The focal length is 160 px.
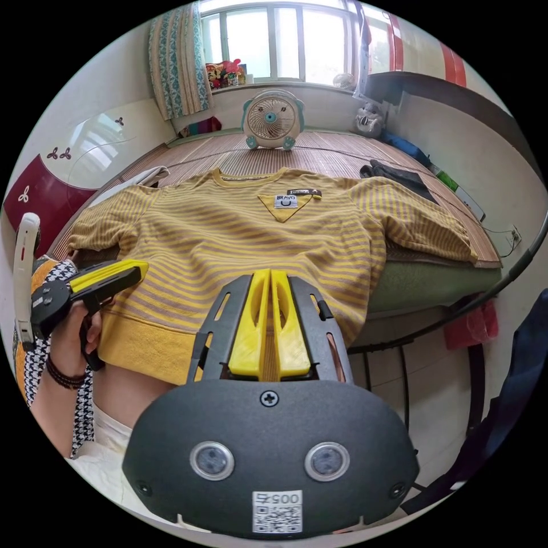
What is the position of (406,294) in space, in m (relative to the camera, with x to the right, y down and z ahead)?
(0.320, 0.044, 0.317)

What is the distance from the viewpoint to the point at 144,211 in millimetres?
385

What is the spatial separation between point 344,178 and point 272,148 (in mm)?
510

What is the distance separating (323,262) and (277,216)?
17.3 cm

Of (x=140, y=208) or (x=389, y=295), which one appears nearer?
(x=389, y=295)

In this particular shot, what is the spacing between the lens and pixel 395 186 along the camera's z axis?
0.36 m

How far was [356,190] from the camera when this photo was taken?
388 millimetres

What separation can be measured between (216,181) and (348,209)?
17.09 inches

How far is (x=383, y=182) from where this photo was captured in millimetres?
375

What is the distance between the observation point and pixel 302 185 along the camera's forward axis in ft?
1.46

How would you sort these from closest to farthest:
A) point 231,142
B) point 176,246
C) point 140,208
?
point 176,246 → point 140,208 → point 231,142

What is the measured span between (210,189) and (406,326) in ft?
3.77

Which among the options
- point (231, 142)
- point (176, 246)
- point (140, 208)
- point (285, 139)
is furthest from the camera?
point (231, 142)

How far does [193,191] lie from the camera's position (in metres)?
0.44

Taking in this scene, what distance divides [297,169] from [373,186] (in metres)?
0.26

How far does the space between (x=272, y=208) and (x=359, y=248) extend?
0.24 m

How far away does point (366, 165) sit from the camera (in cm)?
46.4

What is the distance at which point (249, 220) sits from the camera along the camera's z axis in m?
0.36

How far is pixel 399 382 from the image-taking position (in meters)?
0.56

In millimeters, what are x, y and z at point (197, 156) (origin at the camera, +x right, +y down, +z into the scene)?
(-485, -735, 747)

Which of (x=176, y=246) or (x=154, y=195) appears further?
(x=154, y=195)

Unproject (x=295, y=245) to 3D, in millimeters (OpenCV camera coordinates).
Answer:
(40, -63, 318)

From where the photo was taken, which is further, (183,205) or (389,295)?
(183,205)
